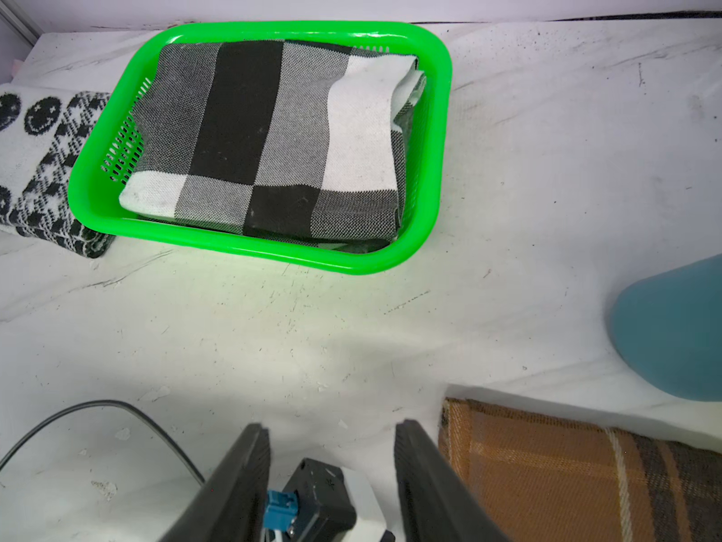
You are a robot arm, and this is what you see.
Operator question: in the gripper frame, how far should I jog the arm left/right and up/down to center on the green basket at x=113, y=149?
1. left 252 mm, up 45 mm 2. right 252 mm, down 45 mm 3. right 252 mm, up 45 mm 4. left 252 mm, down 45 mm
1
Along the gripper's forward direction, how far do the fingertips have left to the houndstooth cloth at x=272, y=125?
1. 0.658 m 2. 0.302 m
2
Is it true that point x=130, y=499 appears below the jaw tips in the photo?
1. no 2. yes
2
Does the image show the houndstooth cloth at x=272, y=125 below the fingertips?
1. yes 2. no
2
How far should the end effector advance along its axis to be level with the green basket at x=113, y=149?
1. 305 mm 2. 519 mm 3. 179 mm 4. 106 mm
1
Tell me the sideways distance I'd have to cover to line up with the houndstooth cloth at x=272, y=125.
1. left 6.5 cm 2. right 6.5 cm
1
